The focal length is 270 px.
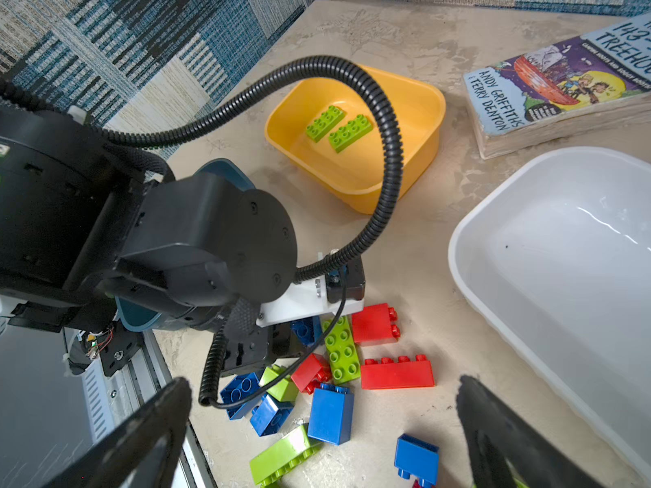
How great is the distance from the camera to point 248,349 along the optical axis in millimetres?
229

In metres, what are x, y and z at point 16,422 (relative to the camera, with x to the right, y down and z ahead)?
(-0.516, 0.278, 0.455)

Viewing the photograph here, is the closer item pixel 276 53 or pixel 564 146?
pixel 564 146

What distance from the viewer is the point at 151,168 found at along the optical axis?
17.9cm

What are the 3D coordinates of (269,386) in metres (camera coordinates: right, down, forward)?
(-0.048, 0.112, 0.231)

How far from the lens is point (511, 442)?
7.0 cm

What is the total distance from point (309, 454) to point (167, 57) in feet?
2.457

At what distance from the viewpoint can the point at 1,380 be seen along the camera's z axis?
517 mm

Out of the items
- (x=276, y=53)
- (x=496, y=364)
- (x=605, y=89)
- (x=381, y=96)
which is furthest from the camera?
(x=276, y=53)

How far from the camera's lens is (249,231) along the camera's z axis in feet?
0.477

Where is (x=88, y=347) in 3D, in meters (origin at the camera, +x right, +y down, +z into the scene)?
(-0.392, 0.160, 0.451)

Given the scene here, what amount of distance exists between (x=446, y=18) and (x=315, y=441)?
619 mm

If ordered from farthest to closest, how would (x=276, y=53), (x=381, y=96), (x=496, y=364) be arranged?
(x=276, y=53) > (x=496, y=364) > (x=381, y=96)

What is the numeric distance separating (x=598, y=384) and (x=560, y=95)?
0.273m

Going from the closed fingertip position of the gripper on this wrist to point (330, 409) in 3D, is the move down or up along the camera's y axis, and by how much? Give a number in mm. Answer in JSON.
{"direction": "down", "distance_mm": 97}

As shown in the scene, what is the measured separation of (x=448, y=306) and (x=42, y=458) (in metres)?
0.604

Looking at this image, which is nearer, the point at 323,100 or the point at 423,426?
the point at 423,426

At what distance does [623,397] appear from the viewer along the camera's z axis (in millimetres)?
214

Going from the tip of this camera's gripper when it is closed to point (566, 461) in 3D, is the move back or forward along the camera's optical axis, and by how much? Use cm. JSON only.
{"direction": "back", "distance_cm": 3.3}

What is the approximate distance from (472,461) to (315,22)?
0.785m

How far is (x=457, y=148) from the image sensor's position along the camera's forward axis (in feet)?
1.178

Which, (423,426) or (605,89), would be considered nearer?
(423,426)

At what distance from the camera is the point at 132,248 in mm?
138

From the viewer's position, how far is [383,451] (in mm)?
257

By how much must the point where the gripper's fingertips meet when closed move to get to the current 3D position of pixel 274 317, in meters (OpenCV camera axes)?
(-0.042, 0.007, 0.133)

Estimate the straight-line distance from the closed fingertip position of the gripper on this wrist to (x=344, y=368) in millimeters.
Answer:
212

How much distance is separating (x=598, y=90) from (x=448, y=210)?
183 millimetres
